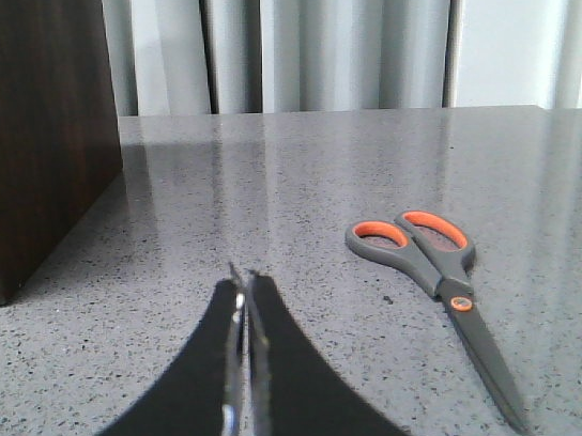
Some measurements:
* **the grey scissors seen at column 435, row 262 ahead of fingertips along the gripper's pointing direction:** 7.1 in
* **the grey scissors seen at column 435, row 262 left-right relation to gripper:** Right
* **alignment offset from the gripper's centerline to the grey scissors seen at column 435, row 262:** 4.7 in right and 3.6 in down
